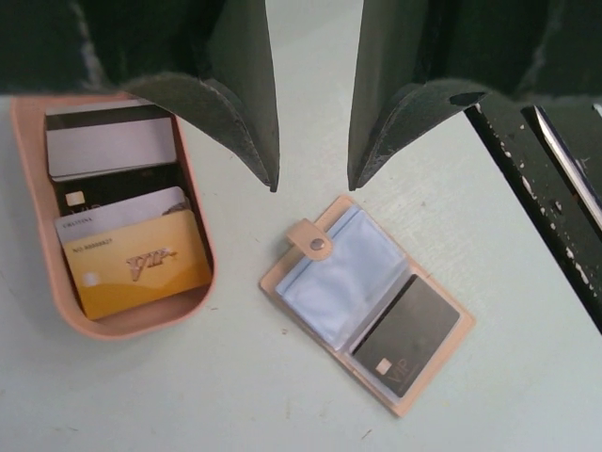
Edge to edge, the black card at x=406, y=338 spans 0.054 m.
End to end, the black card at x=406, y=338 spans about 0.084 m.
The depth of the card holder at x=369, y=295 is 0.327 m.
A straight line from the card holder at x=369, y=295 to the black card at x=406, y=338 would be 0.046 m long.
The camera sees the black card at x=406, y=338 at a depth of 0.327 m.
